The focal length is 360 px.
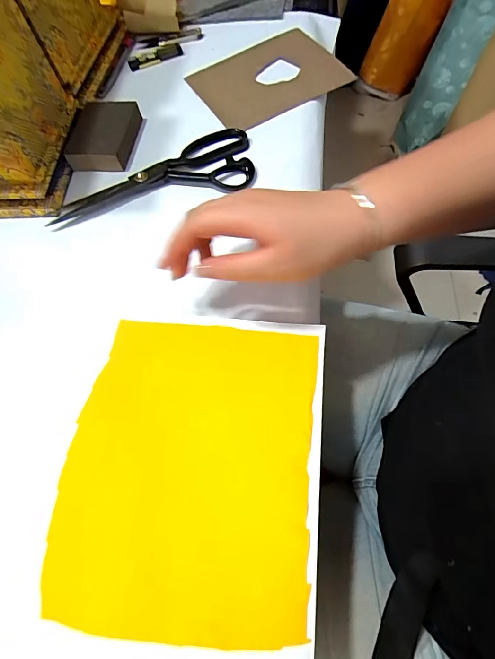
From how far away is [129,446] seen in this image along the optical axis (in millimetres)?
316

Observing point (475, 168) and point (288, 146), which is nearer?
point (475, 168)

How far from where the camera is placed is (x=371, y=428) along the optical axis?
1.438 feet

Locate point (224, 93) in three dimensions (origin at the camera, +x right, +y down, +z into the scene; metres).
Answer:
(-0.031, -0.317, 0.483)

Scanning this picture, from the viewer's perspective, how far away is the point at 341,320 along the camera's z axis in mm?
474

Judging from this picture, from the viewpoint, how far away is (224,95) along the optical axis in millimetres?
483

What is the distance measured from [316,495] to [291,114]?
445 mm

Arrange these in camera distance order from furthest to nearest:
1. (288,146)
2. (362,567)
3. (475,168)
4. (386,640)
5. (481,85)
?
1. (481,85)
2. (288,146)
3. (362,567)
4. (386,640)
5. (475,168)

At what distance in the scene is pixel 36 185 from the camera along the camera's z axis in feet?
1.328

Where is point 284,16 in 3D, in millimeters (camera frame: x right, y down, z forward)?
(57, -484, 558)

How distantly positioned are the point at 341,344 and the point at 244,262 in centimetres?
22.9

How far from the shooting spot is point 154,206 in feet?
1.401

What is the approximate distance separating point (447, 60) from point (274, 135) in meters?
0.983

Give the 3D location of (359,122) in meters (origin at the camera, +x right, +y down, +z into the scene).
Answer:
(0.456, -0.840, 1.464)

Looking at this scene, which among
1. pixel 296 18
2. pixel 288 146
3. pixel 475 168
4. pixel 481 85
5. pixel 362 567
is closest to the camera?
pixel 475 168

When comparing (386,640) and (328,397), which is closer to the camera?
(386,640)

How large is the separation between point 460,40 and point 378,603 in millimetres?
1340

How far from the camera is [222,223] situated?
10.71 inches

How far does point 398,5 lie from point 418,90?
1.030 feet

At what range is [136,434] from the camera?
320mm

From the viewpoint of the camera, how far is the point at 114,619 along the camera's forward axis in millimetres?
258

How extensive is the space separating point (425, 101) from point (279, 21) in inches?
33.00

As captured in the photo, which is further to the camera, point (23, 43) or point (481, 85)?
point (481, 85)
